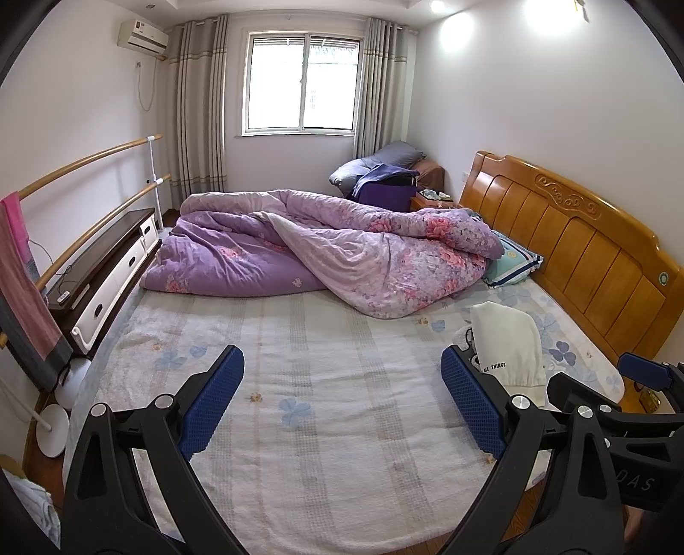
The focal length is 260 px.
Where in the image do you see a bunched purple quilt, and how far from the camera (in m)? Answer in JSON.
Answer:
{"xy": [325, 252], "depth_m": 1.015}

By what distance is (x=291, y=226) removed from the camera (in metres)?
1.09

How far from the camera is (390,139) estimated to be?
9.879ft

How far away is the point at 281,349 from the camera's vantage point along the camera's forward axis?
76.8 centimetres

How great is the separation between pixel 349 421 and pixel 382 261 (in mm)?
629

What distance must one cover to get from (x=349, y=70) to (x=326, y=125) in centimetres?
83.4

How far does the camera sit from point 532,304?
1.03 m

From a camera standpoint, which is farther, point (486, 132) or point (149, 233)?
point (149, 233)

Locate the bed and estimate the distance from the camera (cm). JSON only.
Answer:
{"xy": [325, 431], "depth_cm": 55.9}

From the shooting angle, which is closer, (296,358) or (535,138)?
(296,358)

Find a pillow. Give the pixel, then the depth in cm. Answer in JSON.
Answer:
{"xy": [513, 261], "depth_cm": 118.5}

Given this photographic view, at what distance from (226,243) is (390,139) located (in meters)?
2.74

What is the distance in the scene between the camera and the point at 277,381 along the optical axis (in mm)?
669

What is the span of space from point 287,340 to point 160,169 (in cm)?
309.2

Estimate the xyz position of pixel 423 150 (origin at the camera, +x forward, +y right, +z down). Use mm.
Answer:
(2686, 950, -1429)

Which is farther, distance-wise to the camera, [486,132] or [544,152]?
[486,132]

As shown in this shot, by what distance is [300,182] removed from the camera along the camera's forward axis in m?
3.14

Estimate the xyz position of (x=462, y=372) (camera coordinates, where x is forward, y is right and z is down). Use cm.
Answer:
(9.5, 5.0, 4.1)

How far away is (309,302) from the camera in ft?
3.18

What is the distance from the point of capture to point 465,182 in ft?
6.67
